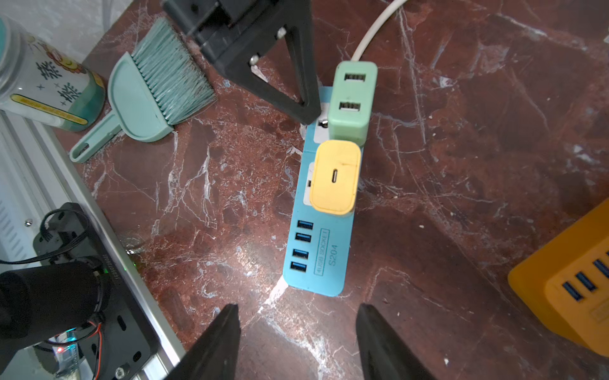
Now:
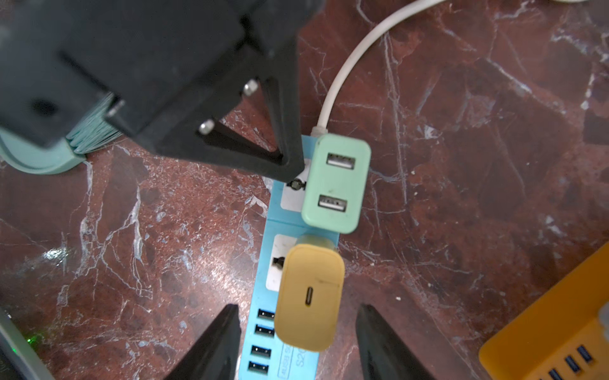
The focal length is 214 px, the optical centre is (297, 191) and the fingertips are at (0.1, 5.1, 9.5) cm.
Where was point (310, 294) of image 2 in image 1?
[335, 175]
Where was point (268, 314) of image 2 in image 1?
[305, 225]
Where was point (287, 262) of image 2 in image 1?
[318, 154]
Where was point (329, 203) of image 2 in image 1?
[348, 107]
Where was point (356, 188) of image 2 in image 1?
[367, 94]
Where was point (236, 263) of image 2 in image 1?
[279, 200]
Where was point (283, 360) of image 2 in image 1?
[318, 260]
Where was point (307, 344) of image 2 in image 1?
[334, 210]
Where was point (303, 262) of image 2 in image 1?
[329, 152]
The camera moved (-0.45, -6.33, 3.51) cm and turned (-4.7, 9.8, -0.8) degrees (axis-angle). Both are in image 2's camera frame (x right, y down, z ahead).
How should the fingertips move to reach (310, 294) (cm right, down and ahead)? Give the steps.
Match in image 1: (335, 175)
Lens distortion: small
Without the rotation = (335, 175) rotated by (4.7, -9.8, 0.8) degrees = (299, 158)
Shift in y = 158 - 294 = -136 px
Pixels from centre = 158 - 191 = -33 px
Depth = (focal length × move down - pixels from centre × move ahead) / shift = (214 × (-6.33) - (-33) × 3.51) / (-136) = (-1354.62 - (-115.83)) / (-136) = -1238.79 / (-136) = 9.1 cm
Right of the camera ≈ 0.5 cm
Down from the camera ≈ 4.1 cm
From the fingertips = (right, down, depth) - fingertips = (0.5, 4.1, 9.1) - (0.1, 5.1, 9.5) = (0.4, -1.0, -0.4) cm
Between the fingers? maybe
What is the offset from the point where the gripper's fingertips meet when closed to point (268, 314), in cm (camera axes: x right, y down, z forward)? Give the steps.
Match in image 1: (305, 225)
Lens distortion: small
Without the rotation = (305, 225) rotated by (4.7, -9.8, 0.8) degrees = (268, 207)
Shift in y = 207 - 314 = -107 px
Pixels from centre = 207 - 191 = 16 px
Depth = (focal length × move down - pixels from centre × move ahead) / shift = (214 × (-6.33) - 16 × 3.51) / (-107) = (-1354.62 - 56.16) / (-107) = -1410.78 / (-107) = 13.2 cm
Right of the camera ≈ -1.8 cm
Down from the camera ≈ 7.1 cm
From the fingertips = (right, down, depth) - fingertips = (-1.8, 7.1, 13.2) - (0.1, 5.1, 9.5) = (-1.9, 2.0, 3.7) cm
Between the fingers? no
